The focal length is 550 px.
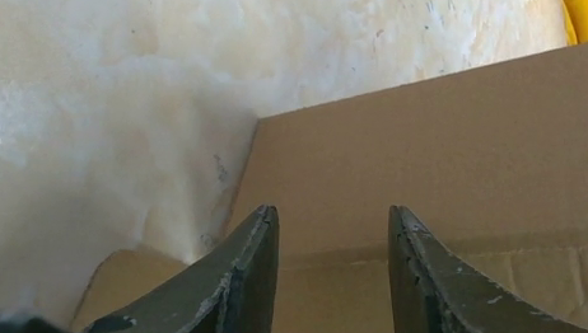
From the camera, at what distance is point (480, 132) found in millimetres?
153

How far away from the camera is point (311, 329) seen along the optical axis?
161mm

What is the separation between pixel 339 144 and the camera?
7.22 inches

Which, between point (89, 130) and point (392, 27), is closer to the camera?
point (89, 130)

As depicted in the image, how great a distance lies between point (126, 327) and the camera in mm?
74

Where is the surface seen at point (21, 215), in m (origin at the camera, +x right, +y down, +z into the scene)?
(-0.069, 0.012, 0.146)

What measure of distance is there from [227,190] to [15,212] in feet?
0.246

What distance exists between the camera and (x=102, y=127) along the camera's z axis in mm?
163

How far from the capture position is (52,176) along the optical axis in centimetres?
15.2

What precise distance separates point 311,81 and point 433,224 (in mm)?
119

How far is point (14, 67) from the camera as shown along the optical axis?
0.472 feet

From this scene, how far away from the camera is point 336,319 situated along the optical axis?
156 mm

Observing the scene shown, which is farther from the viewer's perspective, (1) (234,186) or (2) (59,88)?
(1) (234,186)

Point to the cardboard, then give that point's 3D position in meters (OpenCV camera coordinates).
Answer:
[573,150], at (0.070, -0.004, 0.133)

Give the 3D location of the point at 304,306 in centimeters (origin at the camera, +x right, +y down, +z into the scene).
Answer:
(0.3, 4.0, 16.0)

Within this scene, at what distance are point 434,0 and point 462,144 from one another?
0.222m

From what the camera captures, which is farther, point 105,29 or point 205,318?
point 105,29

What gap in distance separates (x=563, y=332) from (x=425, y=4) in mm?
299
